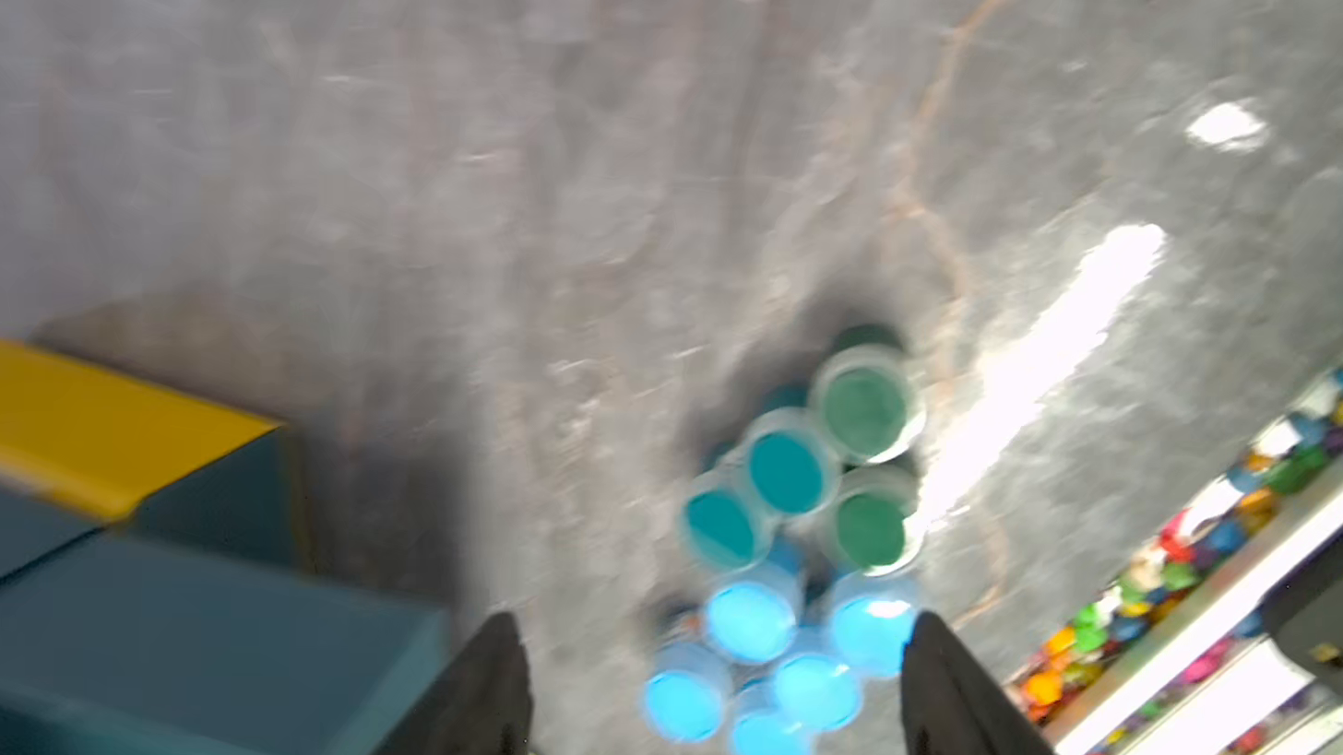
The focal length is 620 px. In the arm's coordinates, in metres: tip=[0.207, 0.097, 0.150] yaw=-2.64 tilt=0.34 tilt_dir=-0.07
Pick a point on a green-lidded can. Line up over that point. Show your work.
Green-lidded can: at (865, 401)
Where the gripper would land: (820, 341)
Gap right in the image ≈ 0.019 m
Gap up in the image ≈ -0.006 m
Image right, in the arm's axes = (cos(yaw), sin(yaw)) = (cos(-2.64), sin(-2.64)) = (-0.877, -0.481)
Image up, in the arm's axes = (-sin(yaw), cos(yaw)) = (0.481, -0.877)
Move = gap right * image right + gap up * image up = 0.019 * (-0.877, -0.481) + (-0.006) * (0.481, -0.877) = (-0.020, -0.004) m
Goal = tip + move = (0.207, 0.097) + (-0.020, -0.004) = (0.187, 0.093) m
Distance to move = sqrt((-0.020)^2 + (-0.004)^2) = 0.02040 m
Lined up to begin with (within 0.02 m)? 0.02040 >= 0.02, so no
